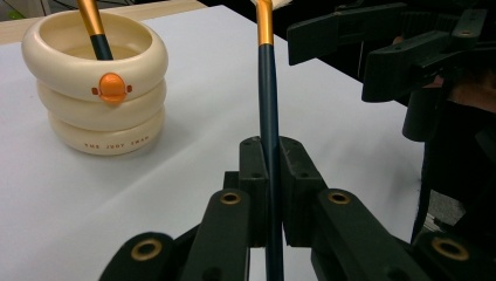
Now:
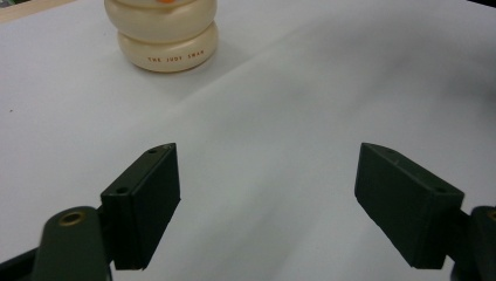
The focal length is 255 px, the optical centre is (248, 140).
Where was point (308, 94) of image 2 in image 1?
hidden
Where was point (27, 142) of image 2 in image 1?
out of view
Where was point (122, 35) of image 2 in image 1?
[55, 118]
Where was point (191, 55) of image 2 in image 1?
[134, 142]
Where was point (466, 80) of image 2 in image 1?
[378, 169]
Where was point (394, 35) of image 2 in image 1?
[325, 120]
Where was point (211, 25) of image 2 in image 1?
[158, 111]
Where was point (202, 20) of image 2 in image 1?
[150, 110]
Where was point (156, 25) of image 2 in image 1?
[98, 116]
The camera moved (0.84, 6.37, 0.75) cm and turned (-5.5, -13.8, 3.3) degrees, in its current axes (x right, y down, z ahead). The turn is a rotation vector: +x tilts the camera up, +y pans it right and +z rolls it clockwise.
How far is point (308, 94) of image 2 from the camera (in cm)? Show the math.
Same point in image 1: hidden, so can't triangulate
Estimated depth ≈ 25.2 cm
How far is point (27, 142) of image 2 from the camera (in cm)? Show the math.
Same point in image 1: out of view, so can't triangulate
Estimated depth ≈ 19.8 cm
